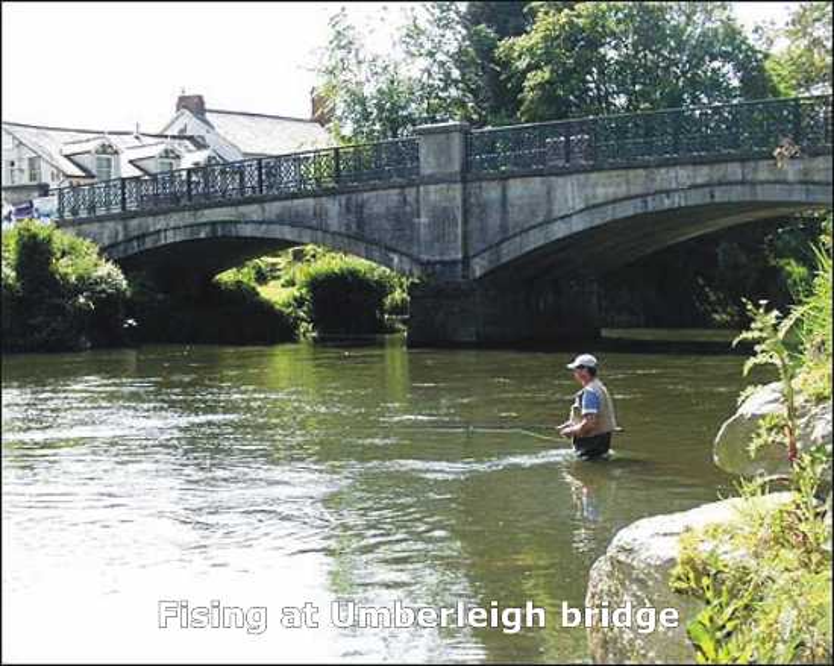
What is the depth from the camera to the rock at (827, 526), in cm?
527.0
